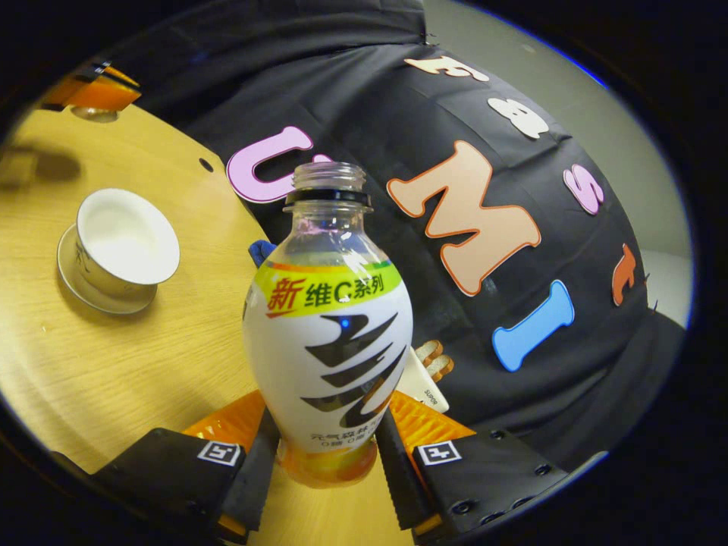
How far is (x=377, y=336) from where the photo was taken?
6.9 centimetres

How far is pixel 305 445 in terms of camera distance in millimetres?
76

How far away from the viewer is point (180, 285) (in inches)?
8.84

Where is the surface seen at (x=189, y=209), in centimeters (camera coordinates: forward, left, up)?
(34.9, 31.7, 13.8)

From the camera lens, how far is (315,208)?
8.1 centimetres

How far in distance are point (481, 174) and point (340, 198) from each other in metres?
0.71

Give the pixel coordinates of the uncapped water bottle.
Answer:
[327, 334]

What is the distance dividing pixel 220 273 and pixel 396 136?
2.153 ft

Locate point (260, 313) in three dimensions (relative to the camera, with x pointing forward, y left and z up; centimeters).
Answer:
(6.6, 3.0, -1.4)

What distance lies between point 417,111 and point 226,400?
94.3 centimetres

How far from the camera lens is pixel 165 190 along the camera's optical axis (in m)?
0.30

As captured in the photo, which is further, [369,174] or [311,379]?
[369,174]

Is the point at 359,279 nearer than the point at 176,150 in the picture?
Yes

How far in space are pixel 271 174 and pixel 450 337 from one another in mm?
749

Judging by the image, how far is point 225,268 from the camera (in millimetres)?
354

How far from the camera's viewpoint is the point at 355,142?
0.65 metres

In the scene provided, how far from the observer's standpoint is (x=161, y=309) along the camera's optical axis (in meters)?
0.17

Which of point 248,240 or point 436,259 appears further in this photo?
point 436,259
